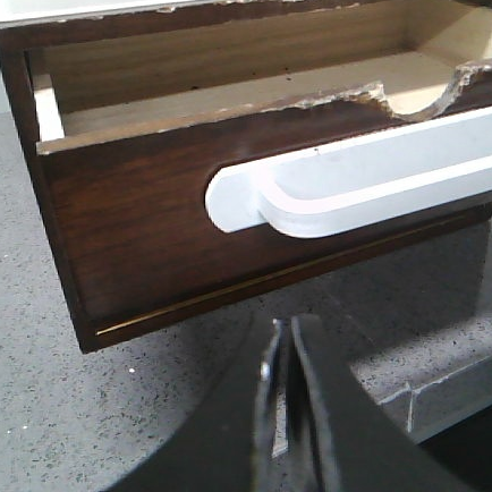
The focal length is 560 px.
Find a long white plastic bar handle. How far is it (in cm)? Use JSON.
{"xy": [410, 169], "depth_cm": 25.0}
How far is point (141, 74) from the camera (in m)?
0.42
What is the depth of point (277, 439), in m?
0.10
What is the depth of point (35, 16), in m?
0.28
